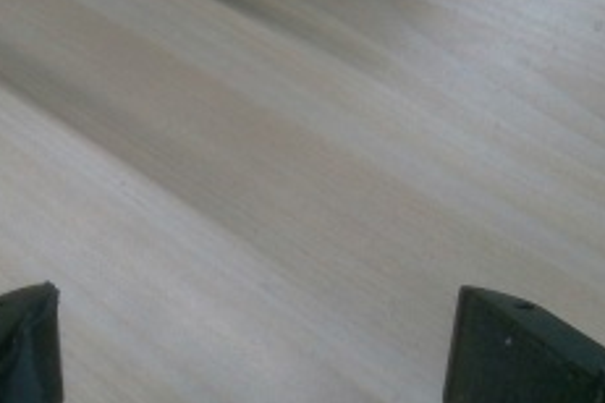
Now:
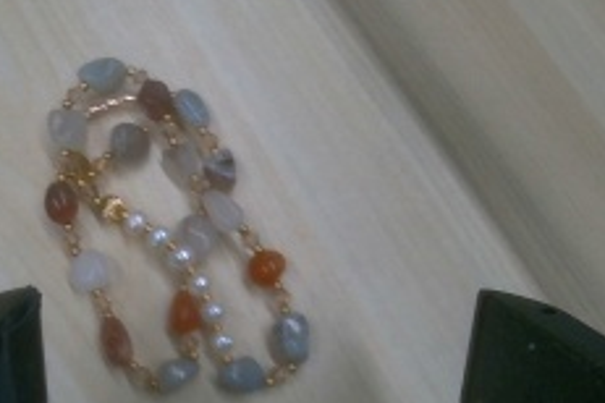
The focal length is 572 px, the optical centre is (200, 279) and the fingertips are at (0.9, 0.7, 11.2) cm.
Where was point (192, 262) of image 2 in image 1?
out of view
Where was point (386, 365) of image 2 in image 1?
out of view
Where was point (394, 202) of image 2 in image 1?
out of view
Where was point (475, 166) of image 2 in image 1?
[32, 85]
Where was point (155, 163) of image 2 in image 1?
out of view
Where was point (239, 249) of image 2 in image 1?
out of view
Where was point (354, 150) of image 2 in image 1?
out of view
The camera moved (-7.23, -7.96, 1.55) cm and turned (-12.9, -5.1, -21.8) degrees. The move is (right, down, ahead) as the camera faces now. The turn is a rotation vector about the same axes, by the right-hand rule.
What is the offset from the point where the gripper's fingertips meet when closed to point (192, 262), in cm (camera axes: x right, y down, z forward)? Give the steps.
In image 1: out of view, so can't triangulate
Estimated depth ≈ 13.0 cm
Right of the camera = (x - centre x) * depth / focal length = (192 - 200) * 13.0 / 572 = -0.2 cm
Down from the camera = (y - centre y) * depth / focal length = (262 - 279) * 13.0 / 572 = -0.4 cm
Offset = (right, down, depth) - fingertips = (-0.2, -0.4, 13.0) - (0.9, 0.7, 11.2) = (-1.1, -1.1, 1.8) cm
Would the fingertips close on that exact spot? no
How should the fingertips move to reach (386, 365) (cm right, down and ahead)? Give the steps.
In image 1: out of view, so can't triangulate
Estimated depth ≈ 12.7 cm
Right of the camera = (x - centre x) * depth / focal length = (386 - 200) * 12.7 / 572 = 4.1 cm
Down from the camera = (y - centre y) * depth / focal length = (365 - 279) * 12.7 / 572 = 1.9 cm
Offset = (right, down, depth) - fingertips = (4.1, 1.9, 12.7) - (0.9, 0.7, 11.2) = (3.2, 1.2, 1.5) cm
Would the fingertips close on that exact spot? maybe
